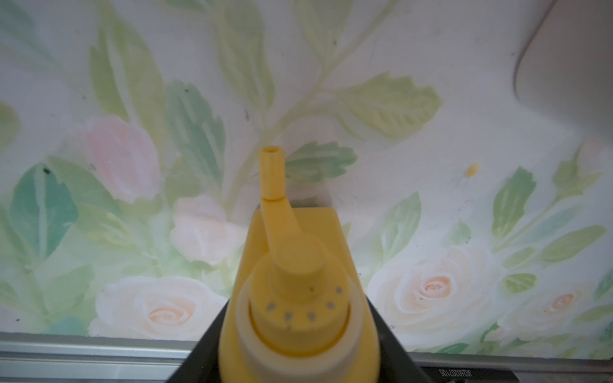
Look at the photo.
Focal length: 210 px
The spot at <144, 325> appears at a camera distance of 148 mm.
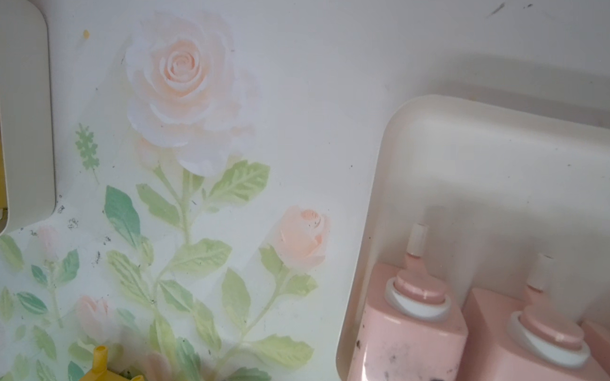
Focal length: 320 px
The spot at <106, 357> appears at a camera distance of 293 mm.
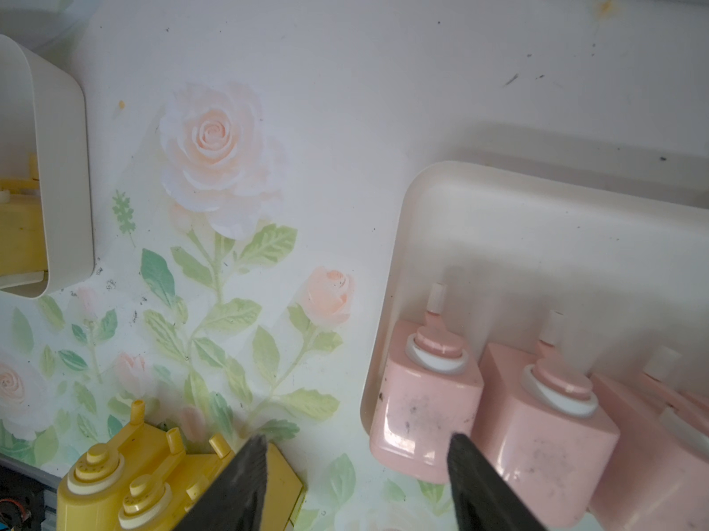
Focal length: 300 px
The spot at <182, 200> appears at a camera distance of 260 mm.
